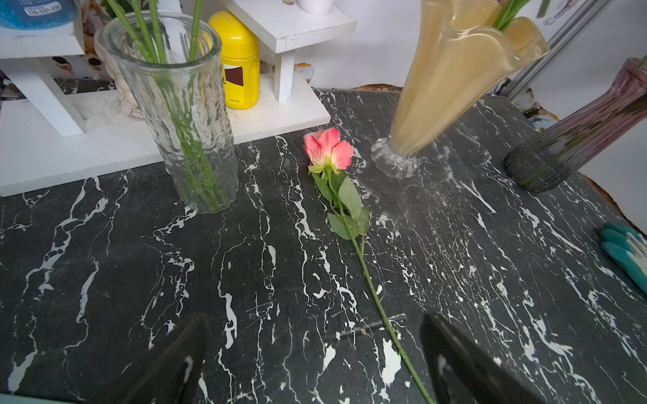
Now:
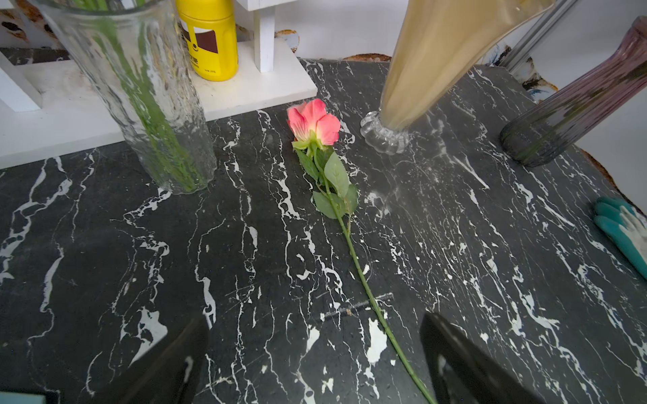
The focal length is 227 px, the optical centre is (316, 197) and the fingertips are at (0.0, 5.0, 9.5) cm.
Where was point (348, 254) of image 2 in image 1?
[362, 274]
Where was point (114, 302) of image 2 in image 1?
[143, 315]
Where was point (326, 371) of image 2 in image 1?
[342, 390]
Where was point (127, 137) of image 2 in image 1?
[167, 162]
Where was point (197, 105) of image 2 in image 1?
[229, 134]
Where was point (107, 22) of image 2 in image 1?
[169, 73]
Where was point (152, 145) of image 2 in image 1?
[188, 170]
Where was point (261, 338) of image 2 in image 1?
[279, 354]
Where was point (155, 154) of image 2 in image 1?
[189, 177]
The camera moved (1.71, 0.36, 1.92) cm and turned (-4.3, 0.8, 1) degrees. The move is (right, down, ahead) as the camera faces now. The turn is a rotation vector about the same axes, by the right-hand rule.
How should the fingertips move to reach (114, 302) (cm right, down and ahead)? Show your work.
In image 1: (143, 315)
Lens distortion: small
With the camera's turn undone = (143, 315) rotated by (4.3, -0.8, -1) degrees = (146, 298)
Parallax in x = 146 - 114 = 32 px
Pixels from centre = 146 - 316 = -170 px
Depth = (focal length * move right - pixels from centre * move ahead) / parallax = (227 * 1.71 - (-170) * 1.92) / 32 = (388.17 - (-326.4)) / 32 = 714.57 / 32 = 22.3 cm
Right of the camera ~ -19.9 cm
Down from the camera ~ 9.8 cm
Offset = (right, down, depth) - fingertips = (-19.9, 9.8, 22.3) - (0.0, 5.0, 9.5) = (-19.9, 4.8, 12.8) cm
If I closed now, would that point be between the fingertips? no
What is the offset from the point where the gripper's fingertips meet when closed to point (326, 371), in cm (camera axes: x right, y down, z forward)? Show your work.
In image 1: (342, 390)
Lens distortion: small
With the camera's turn undone = (342, 390) rotated by (4.3, -0.8, -1) degrees = (340, 362)
Parallax in x = 340 - 326 = 14 px
Pixels from centre = 340 - 316 = 24 px
Depth = (focal length * move right - pixels from centre * move ahead) / parallax = (227 * 1.71 - 24 * 1.92) / 14 = (388.17 - 46.08) / 14 = 342.09 / 14 = 24.4 cm
Right of the camera ~ 1.0 cm
Down from the camera ~ 17.6 cm
Offset = (right, down, depth) - fingertips = (1.0, 17.6, 24.4) - (0.0, 5.0, 9.5) = (1.0, 12.6, 14.9) cm
If I closed now, would that point be between the fingertips? no
